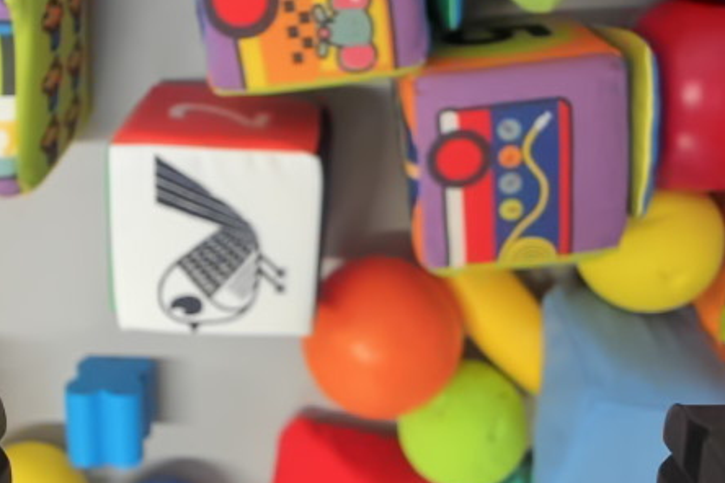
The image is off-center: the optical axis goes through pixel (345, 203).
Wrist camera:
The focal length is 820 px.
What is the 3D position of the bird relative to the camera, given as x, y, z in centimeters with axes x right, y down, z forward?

(-4.8, 0.5, 30.8)

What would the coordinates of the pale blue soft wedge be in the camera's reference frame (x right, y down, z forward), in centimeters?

(10.6, 7.5, 32.1)

